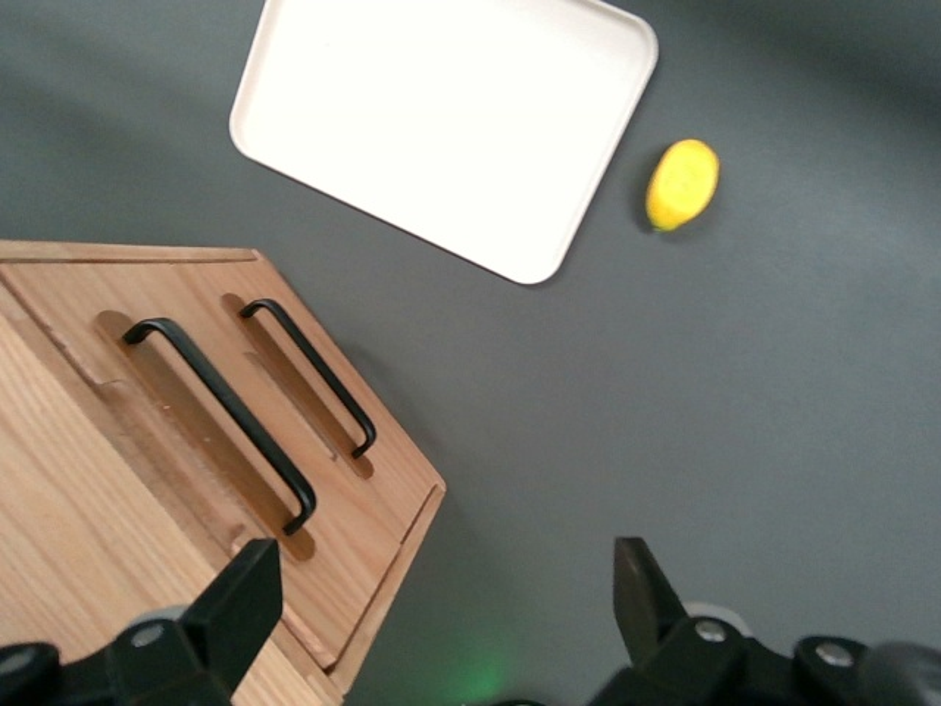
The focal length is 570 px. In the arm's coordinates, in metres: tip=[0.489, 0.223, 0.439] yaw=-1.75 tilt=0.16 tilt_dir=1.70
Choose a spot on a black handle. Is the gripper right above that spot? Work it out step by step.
Black handle: pixel (168, 327)
Spot straight below the gripper: (536, 327)
Error right in the picture ≈ -0.216 m
Error up in the picture ≈ 0.037 m
Picture right, in the arm's axes = (cos(yaw), sin(yaw)) = (cos(-1.75), sin(-1.75)) = (-0.178, -0.984)
Picture up, in the arm's axes = (-sin(yaw), cos(yaw)) = (0.984, -0.178)
Move = error right × picture right + error up × picture up = -0.216 × (-0.178, -0.984) + 0.037 × (0.984, -0.178) = (0.075, 0.206) m
Target = tip + move = (0.489, 0.223) + (0.075, 0.206) = (0.564, 0.429) m
Length of the move = √(0.075² + 0.206²) = 0.219 m
Lined up (within 0.02 m)? 0.219 ≥ 0.02, so no
